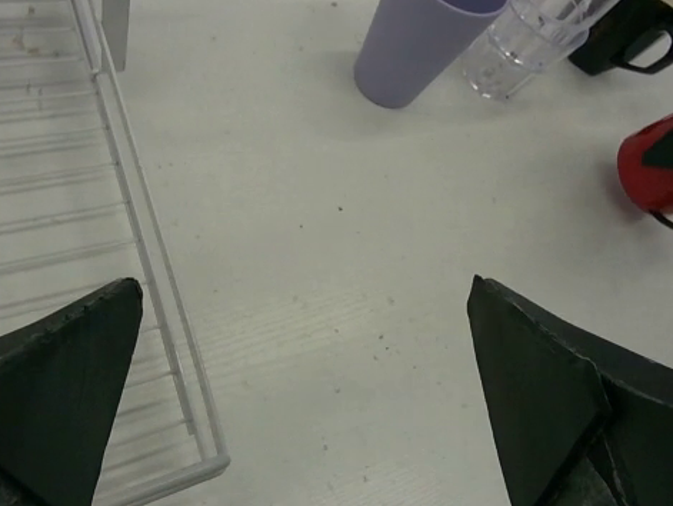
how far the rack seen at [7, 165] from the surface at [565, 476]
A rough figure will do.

Roughly 37 centimetres in a straight line.

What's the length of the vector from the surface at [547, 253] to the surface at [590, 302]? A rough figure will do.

They're about 5 centimetres apart.

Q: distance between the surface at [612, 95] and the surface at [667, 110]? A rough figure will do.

My estimate is 8 centimetres.

